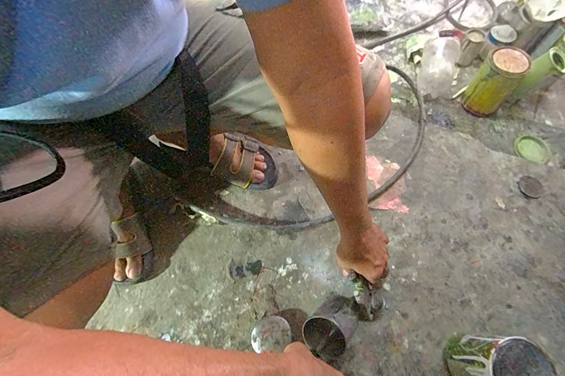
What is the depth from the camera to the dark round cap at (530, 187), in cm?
68.1
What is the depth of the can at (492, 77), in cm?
75.9
